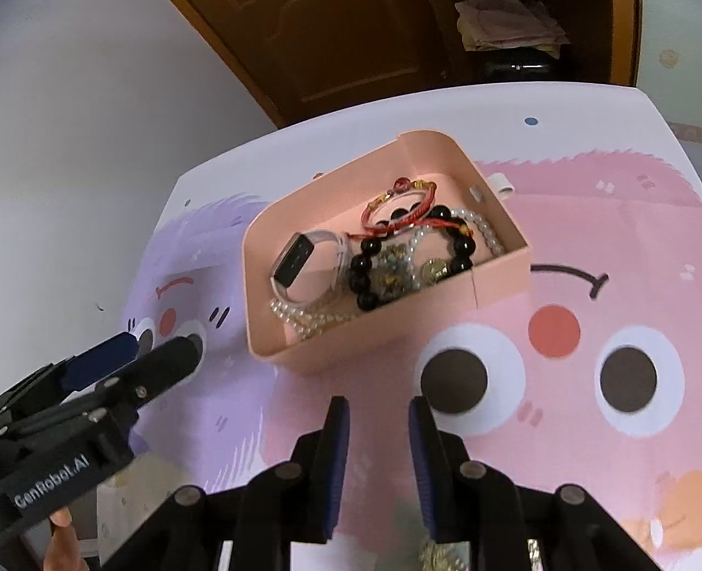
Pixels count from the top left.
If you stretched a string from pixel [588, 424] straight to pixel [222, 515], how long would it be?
185 mm

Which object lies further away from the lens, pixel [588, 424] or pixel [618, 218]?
Pixel [618, 218]

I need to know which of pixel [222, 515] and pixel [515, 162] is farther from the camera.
Pixel [515, 162]

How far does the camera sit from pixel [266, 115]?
1418 mm

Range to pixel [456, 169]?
232 mm

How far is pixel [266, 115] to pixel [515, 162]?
1485 mm

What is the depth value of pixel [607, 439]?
131 mm

